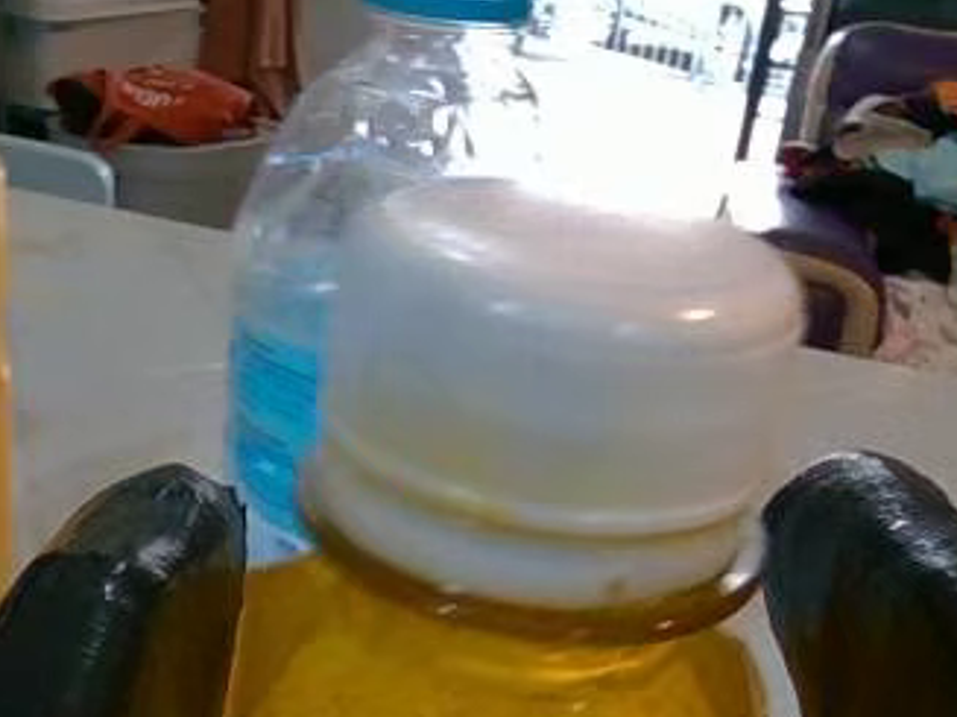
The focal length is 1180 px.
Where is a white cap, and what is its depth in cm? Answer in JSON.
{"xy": [557, 376], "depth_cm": 7.1}
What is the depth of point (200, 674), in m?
0.081
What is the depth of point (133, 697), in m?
0.068
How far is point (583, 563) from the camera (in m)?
0.078
